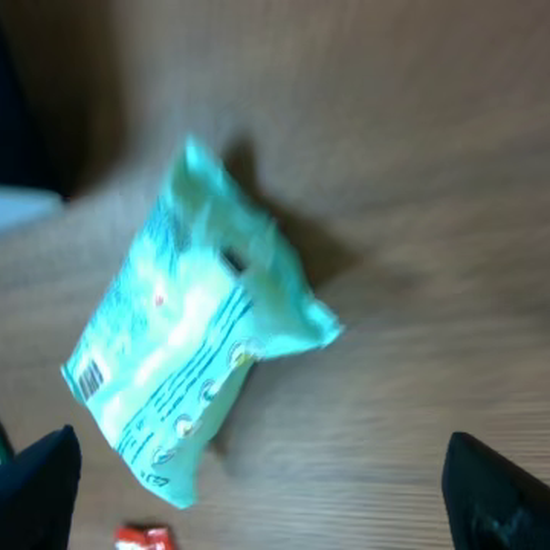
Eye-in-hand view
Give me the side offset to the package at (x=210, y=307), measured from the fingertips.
Left 1.7 cm.

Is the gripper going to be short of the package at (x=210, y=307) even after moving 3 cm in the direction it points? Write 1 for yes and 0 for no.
1

